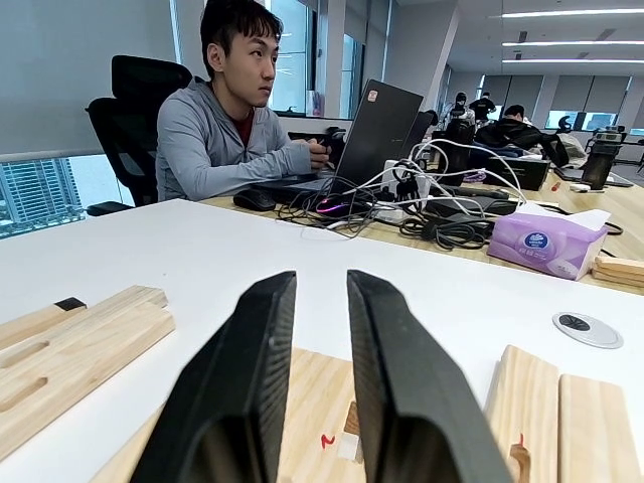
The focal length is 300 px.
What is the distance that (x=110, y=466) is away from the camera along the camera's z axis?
16.1 centimetres

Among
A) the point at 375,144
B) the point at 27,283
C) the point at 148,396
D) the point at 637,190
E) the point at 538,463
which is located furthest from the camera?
the point at 637,190

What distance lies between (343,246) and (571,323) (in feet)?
0.974

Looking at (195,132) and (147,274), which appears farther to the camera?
(195,132)

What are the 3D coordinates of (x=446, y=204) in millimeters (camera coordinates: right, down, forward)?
(259, -111, 638)

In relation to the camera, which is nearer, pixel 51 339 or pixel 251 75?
pixel 51 339

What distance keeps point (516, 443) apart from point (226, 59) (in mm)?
966

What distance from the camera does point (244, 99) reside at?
863 mm

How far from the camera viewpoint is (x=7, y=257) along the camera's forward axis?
16.22 inches

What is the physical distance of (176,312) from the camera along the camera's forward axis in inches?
12.46

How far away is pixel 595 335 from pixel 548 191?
2.960ft

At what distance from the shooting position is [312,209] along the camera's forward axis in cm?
65.3

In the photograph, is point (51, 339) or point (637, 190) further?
point (637, 190)

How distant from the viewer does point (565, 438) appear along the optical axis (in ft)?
0.580

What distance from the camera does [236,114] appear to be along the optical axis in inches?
35.23

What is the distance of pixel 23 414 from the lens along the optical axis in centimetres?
18.6

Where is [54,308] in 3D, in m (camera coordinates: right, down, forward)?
(-0.262, 0.049, 0.298)

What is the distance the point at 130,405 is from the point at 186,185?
68.0 centimetres

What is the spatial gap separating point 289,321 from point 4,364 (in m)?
0.255

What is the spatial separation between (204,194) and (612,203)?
114.2cm

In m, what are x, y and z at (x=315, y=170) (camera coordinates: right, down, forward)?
(-0.021, -0.262, 0.913)

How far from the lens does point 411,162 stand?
0.663 metres

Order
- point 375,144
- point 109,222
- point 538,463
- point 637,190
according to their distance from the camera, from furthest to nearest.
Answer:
1. point 637,190
2. point 375,144
3. point 109,222
4. point 538,463
